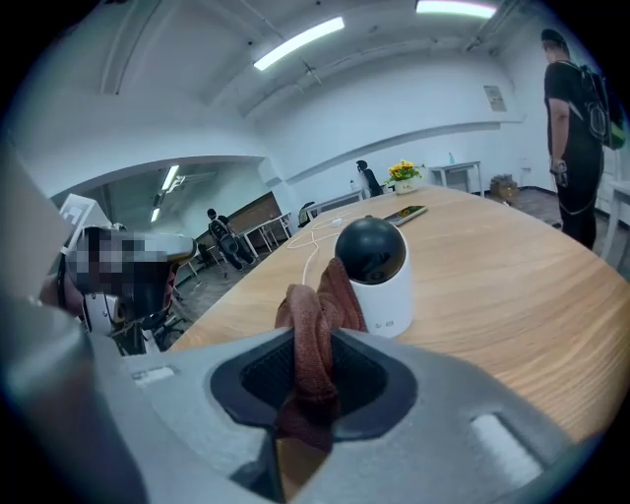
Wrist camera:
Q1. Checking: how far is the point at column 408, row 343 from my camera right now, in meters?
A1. 0.115 meters

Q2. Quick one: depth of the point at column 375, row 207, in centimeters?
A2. 67.2 centimeters

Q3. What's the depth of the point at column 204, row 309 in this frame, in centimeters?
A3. 213.7 centimeters

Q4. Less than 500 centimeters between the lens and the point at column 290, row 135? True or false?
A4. true

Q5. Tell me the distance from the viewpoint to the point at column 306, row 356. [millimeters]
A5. 77 millimeters

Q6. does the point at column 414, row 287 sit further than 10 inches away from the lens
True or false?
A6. false

